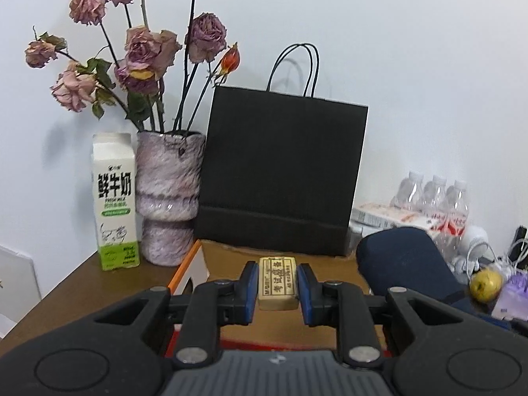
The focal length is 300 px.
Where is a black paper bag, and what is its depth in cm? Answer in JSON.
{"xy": [281, 164], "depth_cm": 47.1}
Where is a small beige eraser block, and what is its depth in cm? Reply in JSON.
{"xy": [277, 271], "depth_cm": 13.2}
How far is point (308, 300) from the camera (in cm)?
10.3
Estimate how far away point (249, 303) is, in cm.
9.9
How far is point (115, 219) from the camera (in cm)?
44.2
